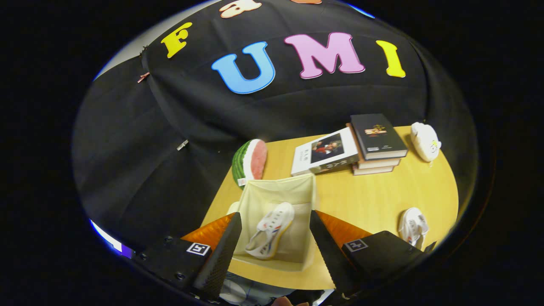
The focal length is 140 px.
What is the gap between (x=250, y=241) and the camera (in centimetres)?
34.4

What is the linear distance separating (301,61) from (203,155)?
951mm

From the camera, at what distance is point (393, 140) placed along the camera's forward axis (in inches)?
13.94

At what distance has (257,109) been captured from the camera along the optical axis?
0.744 m

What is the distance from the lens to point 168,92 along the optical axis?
63.0 centimetres

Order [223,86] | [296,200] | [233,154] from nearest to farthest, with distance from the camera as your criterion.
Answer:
[296,200]
[223,86]
[233,154]

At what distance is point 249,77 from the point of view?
60.6 cm

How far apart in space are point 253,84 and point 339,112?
1.646 feet

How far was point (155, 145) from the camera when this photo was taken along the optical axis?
0.660 metres

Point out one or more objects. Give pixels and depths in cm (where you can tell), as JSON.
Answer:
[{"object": "cream fabric storage box", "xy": [276, 191], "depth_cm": 38.2}, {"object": "light book", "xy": [325, 152], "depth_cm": 48.9}, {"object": "white plush toy", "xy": [425, 141]}, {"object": "watermelon slice", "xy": [250, 163], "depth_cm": 56.2}]

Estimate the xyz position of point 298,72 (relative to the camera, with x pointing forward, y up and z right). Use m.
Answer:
(0.558, 0.491, 0.114)

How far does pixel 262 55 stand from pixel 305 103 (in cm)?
38.0

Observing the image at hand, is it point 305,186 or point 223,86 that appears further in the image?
point 223,86

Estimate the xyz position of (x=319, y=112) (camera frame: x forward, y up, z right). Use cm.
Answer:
(70.8, 29.3, 24.6)

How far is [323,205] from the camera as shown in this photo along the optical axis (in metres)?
0.418

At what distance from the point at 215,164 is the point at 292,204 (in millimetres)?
792

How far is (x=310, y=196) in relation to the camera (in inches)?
14.89

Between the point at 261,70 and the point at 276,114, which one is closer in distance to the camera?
the point at 261,70
